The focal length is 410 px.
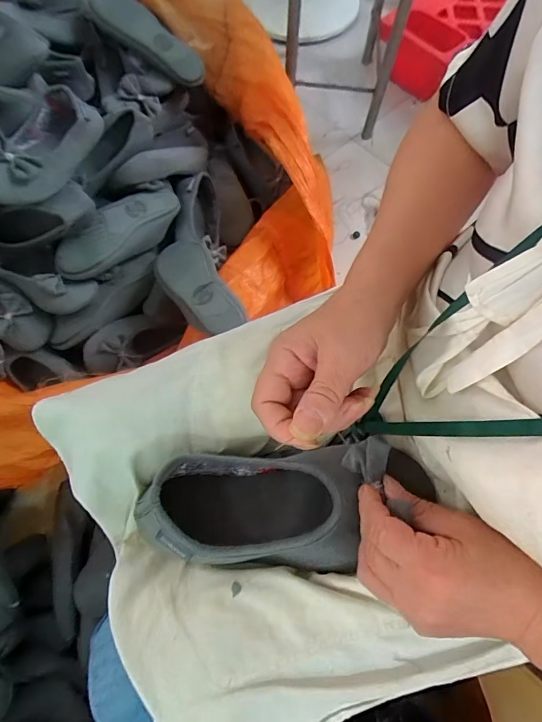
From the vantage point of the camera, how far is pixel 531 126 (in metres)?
0.190

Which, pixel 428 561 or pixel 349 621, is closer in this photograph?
pixel 428 561

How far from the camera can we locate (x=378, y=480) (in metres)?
0.309

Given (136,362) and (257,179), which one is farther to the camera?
(257,179)

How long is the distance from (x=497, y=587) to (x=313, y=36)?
156.2 cm

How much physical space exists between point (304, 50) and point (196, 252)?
1.013m

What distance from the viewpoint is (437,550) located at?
246 millimetres

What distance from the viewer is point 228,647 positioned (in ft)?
0.960

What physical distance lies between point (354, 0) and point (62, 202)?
1282 millimetres

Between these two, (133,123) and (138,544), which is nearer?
(138,544)

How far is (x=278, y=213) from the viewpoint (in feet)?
2.693

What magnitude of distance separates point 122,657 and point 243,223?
778mm

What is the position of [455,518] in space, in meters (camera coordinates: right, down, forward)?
(0.123, 0.105, 0.273)

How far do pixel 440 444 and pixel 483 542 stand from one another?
0.208 ft

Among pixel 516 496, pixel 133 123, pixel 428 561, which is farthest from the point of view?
pixel 133 123

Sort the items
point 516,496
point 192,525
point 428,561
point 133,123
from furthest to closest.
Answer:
1. point 133,123
2. point 192,525
3. point 428,561
4. point 516,496

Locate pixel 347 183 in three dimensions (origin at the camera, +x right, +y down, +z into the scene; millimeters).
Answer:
(200, -465, 1068)

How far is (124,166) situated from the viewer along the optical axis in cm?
73.8

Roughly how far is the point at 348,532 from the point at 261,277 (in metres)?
0.538

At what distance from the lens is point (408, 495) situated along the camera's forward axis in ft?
0.974

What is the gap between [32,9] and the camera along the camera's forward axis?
0.806 m

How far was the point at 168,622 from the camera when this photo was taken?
0.998ft

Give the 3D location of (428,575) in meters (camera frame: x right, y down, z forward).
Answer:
(0.092, 0.126, 0.239)
